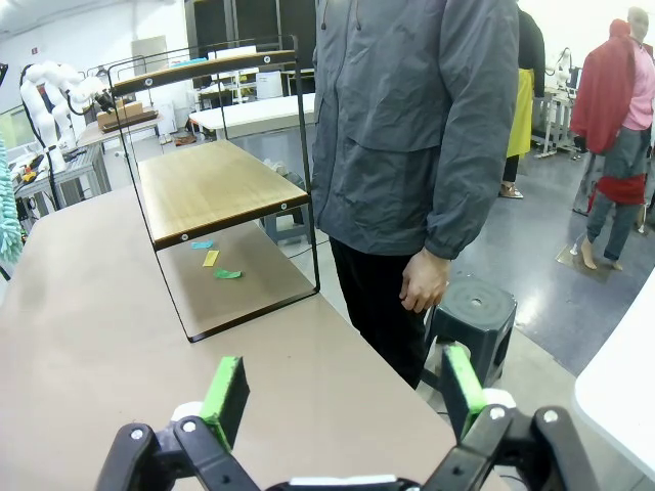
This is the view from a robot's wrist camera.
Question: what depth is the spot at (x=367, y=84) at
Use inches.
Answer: about 21.6 inches

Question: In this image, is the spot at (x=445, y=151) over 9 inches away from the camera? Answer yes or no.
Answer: yes

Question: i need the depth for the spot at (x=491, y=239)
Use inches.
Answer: about 84.0 inches

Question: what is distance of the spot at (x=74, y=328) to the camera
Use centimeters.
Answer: about 50.3 centimeters

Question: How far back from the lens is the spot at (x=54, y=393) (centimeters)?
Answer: about 38.9 centimeters

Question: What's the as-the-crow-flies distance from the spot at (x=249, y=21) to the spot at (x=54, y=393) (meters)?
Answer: about 7.823 meters

